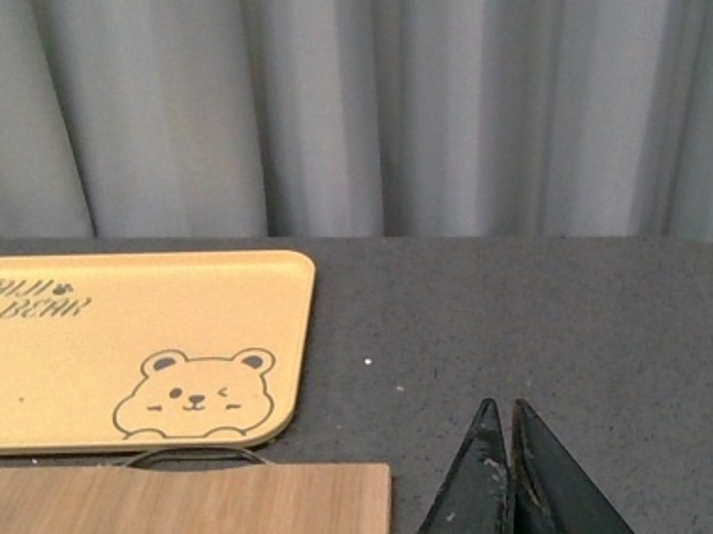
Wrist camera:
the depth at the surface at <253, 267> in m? 0.676
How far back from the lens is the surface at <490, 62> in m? 0.620
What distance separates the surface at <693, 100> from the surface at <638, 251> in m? 0.146
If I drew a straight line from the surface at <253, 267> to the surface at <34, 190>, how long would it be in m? 0.216
